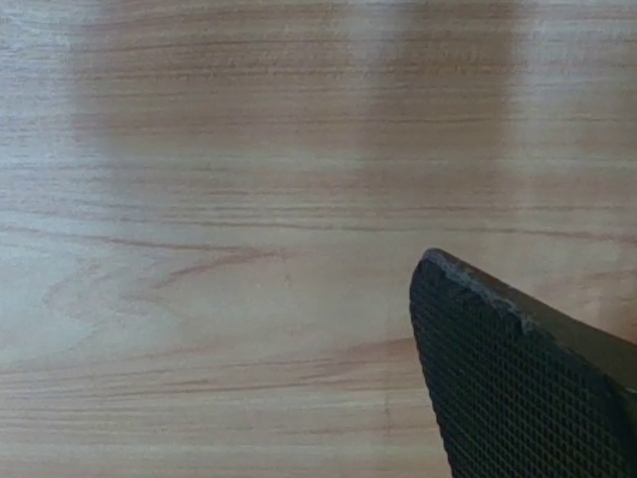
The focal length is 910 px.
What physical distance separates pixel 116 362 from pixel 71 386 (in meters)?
0.01

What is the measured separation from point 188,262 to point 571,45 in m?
0.09

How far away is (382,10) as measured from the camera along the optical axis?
187 millimetres

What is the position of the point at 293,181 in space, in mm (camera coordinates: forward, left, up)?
(201, 6, 13)

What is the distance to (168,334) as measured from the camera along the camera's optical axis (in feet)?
0.71

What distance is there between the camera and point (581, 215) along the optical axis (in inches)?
8.08

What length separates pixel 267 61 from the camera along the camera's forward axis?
191 mm

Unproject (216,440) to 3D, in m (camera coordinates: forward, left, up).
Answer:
(0.227, 0.026, -0.049)

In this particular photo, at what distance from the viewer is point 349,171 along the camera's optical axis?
0.20m

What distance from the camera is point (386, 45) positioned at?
0.19 meters

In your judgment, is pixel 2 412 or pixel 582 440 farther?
pixel 2 412

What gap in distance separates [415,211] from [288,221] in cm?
2.7

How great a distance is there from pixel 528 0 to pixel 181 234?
8.8 cm

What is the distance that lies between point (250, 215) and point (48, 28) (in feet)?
0.20

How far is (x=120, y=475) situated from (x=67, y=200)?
0.07 meters

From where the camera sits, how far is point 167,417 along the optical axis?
0.738 feet

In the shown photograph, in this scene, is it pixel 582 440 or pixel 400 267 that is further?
pixel 400 267

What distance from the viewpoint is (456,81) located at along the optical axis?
194 mm

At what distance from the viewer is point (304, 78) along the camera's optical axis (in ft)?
0.63

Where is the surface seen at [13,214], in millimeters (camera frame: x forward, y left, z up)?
(204, 71, 5)
